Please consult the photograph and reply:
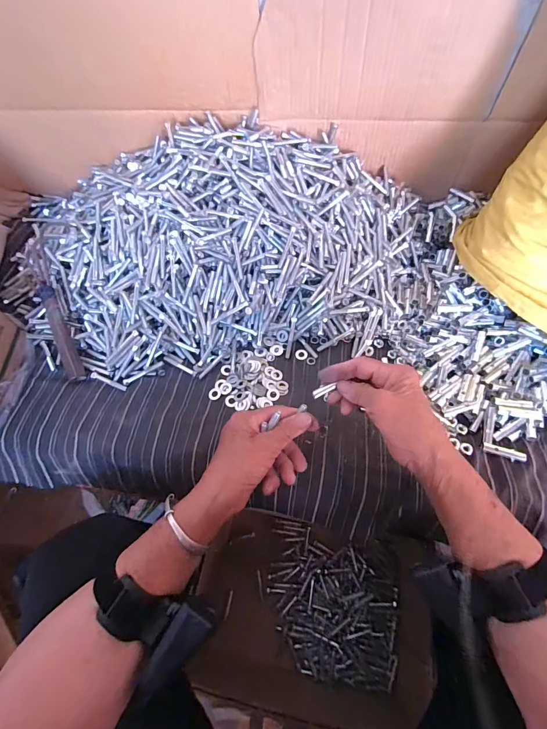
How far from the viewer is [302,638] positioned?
653 millimetres

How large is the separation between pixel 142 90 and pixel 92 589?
2.077 feet

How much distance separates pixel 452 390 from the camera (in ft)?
1.37

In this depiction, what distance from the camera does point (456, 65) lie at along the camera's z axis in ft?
1.36

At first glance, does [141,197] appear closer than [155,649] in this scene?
No

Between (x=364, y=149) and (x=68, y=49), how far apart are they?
447 mm

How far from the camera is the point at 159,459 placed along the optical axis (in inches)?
16.18

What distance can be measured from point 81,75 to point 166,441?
55.7 cm

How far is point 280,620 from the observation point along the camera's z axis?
67.6 centimetres

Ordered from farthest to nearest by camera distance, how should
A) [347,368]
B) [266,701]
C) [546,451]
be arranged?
[266,701]
[546,451]
[347,368]

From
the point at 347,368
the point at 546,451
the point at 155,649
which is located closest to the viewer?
the point at 155,649

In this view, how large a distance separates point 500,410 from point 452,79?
411mm

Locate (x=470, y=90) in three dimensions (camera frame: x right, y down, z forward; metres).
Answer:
(0.249, -0.347, 0.435)

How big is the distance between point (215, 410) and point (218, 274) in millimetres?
188

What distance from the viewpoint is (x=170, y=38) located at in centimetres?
44.1

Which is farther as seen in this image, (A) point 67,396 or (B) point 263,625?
(B) point 263,625

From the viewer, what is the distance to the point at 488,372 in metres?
0.44

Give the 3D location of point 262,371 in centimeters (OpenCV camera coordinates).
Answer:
(-1.5, 0.9, 45.8)

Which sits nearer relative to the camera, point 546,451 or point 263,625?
point 546,451

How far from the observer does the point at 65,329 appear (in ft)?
1.54

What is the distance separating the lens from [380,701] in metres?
0.61

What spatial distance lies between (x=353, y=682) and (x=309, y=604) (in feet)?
0.46

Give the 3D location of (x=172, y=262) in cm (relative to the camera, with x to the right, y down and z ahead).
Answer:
(-14.0, -14.1, 47.6)
